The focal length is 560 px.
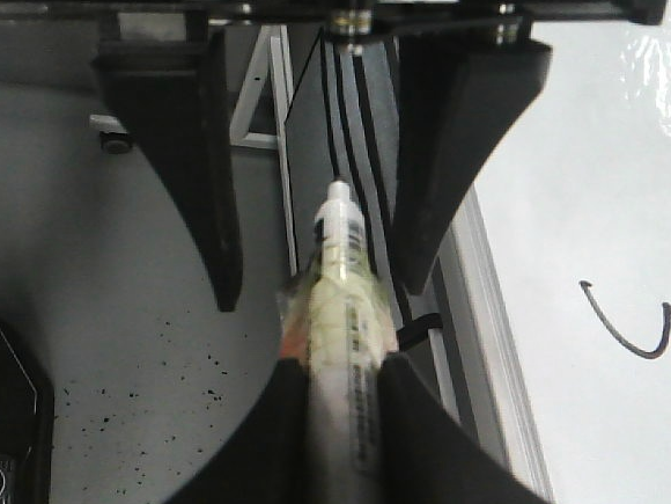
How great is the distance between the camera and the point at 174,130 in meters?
0.12

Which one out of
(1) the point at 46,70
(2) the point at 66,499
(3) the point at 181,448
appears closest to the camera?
(2) the point at 66,499

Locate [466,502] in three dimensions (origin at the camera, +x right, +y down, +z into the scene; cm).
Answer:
(1.5, 2.9, 6.7)

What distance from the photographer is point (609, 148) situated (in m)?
0.31

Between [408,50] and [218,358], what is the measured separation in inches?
39.76

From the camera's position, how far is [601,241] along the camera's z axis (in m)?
0.30

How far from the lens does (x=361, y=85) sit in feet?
1.92

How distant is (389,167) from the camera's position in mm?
517

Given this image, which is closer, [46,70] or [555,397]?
[555,397]

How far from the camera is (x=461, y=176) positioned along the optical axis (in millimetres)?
133

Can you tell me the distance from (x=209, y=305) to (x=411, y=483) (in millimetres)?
1099

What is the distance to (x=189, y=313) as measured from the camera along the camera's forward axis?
1.12 metres

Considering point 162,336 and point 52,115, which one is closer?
point 162,336

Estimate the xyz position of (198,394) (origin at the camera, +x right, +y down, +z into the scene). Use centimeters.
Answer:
(-25.2, 26.1, 105.3)

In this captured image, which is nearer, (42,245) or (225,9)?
(225,9)

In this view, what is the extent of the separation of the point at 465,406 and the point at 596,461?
0.414 feet

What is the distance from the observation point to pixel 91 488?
0.93 metres

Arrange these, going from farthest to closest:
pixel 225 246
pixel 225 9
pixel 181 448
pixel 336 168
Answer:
1. pixel 181 448
2. pixel 336 168
3. pixel 225 246
4. pixel 225 9

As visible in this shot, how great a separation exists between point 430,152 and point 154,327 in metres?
1.03

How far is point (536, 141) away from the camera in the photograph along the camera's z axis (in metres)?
0.34

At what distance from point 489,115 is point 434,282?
1.085ft

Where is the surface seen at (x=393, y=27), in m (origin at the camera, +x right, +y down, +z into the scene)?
(0.012, -0.047, 0.118)

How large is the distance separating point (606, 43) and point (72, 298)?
0.99 metres
